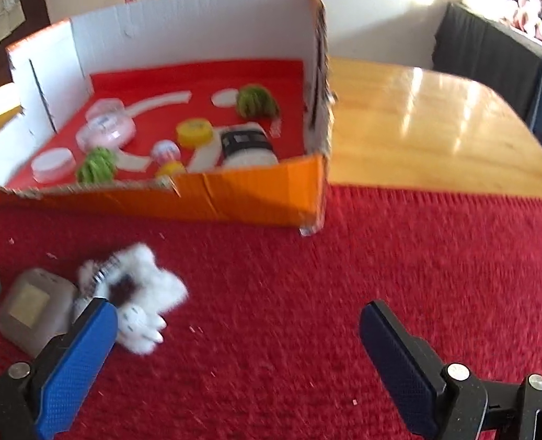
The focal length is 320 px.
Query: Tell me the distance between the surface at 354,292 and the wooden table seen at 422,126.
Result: around 21.0cm
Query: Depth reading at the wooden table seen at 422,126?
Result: around 28.9cm
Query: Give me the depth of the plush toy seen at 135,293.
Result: around 14.7cm
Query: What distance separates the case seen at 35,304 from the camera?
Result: around 13.4cm
